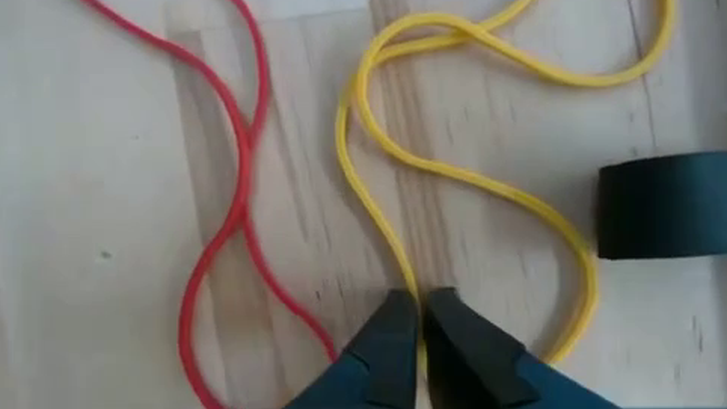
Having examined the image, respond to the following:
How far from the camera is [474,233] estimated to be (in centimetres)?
10.3

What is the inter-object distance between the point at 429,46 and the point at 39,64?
77mm

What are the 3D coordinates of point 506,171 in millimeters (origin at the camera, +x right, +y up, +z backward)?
(30, 7, -103)

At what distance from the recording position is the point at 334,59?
101 mm

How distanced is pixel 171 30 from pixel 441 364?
82mm

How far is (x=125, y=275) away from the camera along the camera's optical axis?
0.326ft

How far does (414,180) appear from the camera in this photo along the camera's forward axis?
0.102m

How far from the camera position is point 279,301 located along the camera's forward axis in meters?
0.101

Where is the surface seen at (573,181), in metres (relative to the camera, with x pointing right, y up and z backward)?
(0.045, 0.005, -0.104)

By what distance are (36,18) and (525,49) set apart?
0.321 feet

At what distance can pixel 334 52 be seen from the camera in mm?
101

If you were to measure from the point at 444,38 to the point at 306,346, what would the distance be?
7.0cm

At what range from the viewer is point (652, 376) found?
4.19 inches

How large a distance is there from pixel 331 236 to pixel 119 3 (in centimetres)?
6.2

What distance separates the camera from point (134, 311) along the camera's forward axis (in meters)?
0.100

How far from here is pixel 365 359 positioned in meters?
0.069

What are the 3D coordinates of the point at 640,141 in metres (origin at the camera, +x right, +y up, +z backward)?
(0.060, 0.014, -0.105)

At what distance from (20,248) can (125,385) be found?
3.4cm
